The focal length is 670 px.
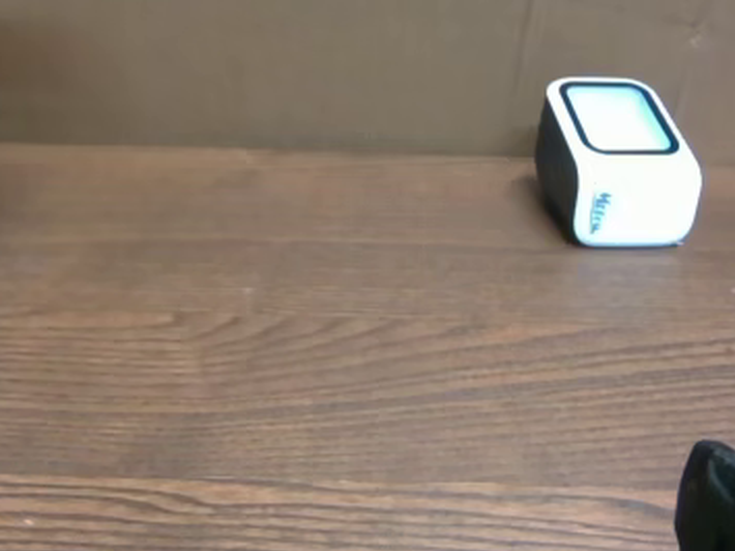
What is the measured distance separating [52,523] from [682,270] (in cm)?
41.1

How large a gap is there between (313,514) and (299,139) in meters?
0.403

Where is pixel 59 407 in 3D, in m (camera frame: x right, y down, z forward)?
(-0.153, 0.065, 0.324)

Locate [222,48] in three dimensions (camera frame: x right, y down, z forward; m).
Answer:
(-0.127, -0.198, 0.569)

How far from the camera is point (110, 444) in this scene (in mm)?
307

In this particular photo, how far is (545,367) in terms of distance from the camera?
0.376 m

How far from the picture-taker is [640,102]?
1.691 feet

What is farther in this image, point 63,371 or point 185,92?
point 185,92

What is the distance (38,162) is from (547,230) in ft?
1.387

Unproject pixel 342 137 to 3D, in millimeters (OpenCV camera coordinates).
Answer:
(-24, -128, 617)

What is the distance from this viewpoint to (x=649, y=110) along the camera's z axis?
1.676ft

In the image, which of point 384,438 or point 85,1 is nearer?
point 384,438

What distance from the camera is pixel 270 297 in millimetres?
414

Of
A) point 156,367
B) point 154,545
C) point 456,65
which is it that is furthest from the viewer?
point 456,65

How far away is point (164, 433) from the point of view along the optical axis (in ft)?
1.037

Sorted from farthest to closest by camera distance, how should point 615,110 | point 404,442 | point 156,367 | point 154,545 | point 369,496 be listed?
1. point 615,110
2. point 156,367
3. point 404,442
4. point 369,496
5. point 154,545

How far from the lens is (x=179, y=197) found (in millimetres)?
514

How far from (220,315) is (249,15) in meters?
0.293

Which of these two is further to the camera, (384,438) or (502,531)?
(384,438)

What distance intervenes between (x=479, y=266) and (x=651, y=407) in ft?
0.473

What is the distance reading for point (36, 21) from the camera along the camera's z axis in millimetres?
549

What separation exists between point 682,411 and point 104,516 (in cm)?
28.2

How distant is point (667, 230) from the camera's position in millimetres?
494
